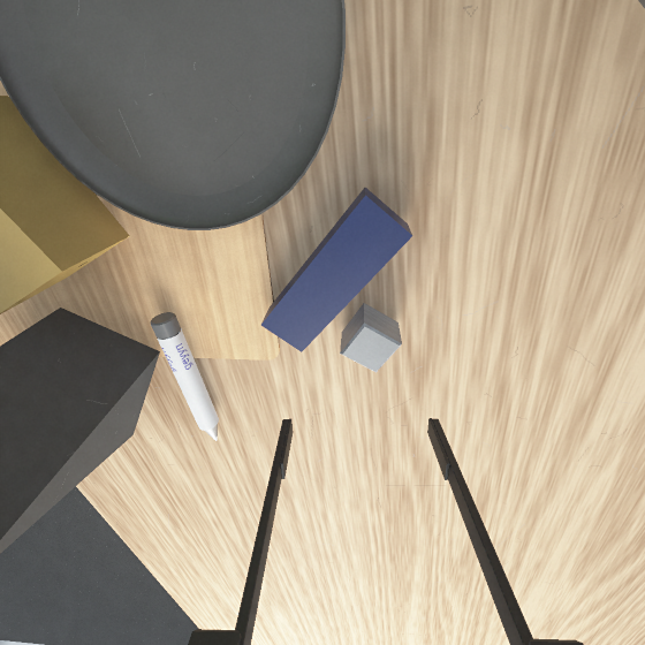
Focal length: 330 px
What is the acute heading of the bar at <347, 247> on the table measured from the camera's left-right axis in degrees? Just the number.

53

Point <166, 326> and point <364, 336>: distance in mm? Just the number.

127

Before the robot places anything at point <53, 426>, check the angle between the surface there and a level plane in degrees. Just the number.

90

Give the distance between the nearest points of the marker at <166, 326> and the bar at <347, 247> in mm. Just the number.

62

